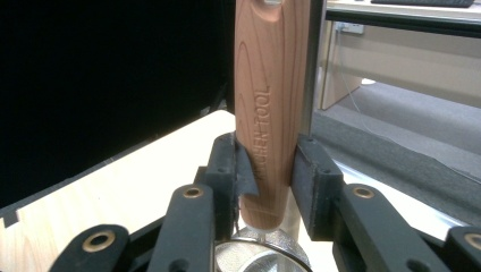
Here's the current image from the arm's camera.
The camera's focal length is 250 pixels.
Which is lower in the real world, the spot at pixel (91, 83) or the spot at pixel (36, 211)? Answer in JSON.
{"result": "spot at pixel (36, 211)"}
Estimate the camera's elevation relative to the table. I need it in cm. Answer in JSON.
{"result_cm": 38.4}
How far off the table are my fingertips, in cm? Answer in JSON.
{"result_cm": 30.9}
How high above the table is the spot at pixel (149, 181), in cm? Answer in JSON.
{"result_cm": 0.0}
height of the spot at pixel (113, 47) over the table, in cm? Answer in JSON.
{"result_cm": 21.9}
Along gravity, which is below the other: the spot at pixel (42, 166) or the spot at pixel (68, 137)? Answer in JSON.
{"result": "spot at pixel (42, 166)"}
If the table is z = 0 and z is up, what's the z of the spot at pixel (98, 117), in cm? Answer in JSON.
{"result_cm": 7.9}
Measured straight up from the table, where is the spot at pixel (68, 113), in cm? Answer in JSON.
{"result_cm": 11.8}
